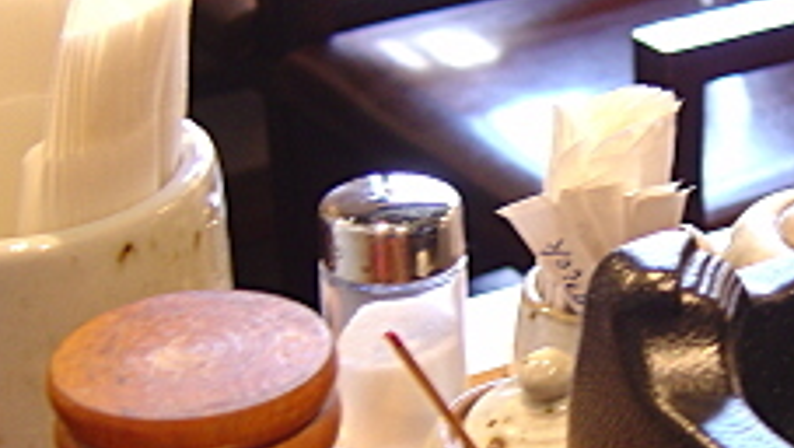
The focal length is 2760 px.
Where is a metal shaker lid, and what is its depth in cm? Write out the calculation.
Position in the image: (390, 229)
Opposite edges: (323, 232), (459, 225)
Size in pixels = √((459 - 323)² + (232 - 225)²) = 136 px
True size ≈ 3.9 cm
Depth = focal length · true size / size in pixels = 2760 · 3.9 / 136 = 79.1 cm
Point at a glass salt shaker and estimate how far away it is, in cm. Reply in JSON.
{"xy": [407, 302], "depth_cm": 79.8}
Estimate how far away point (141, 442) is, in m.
0.589
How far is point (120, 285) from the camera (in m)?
0.653
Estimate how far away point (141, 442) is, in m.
0.589
